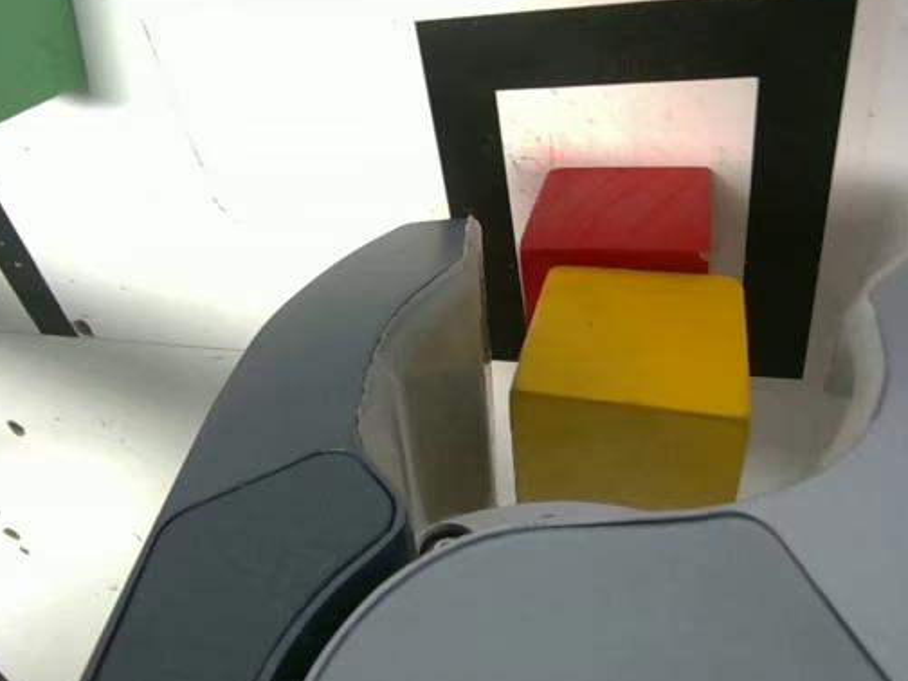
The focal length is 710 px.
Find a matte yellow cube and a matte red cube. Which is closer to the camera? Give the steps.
Matte yellow cube: at (631, 384), depth ≈ 12.2 cm
Matte red cube: at (599, 217), depth ≈ 16.1 cm
Compare the depths: 12.2 < 16.1
Closer to the camera: matte yellow cube
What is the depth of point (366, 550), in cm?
6.6
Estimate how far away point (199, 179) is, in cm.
21.8
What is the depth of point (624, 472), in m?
0.126
